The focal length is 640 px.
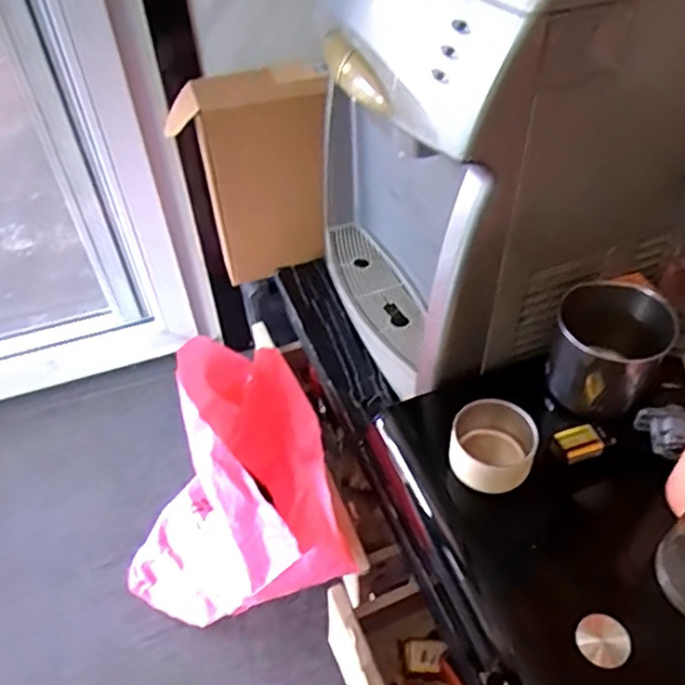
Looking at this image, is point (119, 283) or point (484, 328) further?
point (119, 283)

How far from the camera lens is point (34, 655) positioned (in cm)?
86.8

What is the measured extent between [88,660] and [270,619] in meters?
0.250

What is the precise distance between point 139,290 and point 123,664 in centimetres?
58.8

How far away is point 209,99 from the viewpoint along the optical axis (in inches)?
29.45

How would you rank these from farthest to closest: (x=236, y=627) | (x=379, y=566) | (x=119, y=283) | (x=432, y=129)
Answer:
(x=119, y=283) > (x=236, y=627) > (x=379, y=566) > (x=432, y=129)

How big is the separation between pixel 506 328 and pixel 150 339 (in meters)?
0.780

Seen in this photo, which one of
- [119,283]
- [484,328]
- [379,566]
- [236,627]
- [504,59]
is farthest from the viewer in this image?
[119,283]

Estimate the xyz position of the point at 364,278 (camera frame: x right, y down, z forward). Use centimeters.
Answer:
(2.6, -7.4, 73.0)

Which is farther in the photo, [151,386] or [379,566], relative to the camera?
[151,386]

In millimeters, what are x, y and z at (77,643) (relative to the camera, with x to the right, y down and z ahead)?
(-361, 411, 870)

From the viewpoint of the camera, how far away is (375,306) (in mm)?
699

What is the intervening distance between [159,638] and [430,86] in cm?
77.7

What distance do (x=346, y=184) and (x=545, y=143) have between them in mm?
327

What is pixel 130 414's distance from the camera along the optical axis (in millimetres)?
1164

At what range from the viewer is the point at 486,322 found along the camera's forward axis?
22.01 inches

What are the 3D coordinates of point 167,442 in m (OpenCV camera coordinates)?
(-0.292, 0.168, 1.067)

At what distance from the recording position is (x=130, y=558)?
912 millimetres

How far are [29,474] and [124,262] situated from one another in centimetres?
39.9

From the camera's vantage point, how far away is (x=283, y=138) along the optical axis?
2.795ft

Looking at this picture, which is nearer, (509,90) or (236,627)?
(509,90)

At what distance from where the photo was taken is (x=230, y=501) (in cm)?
61.0

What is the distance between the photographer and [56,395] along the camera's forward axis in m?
1.186
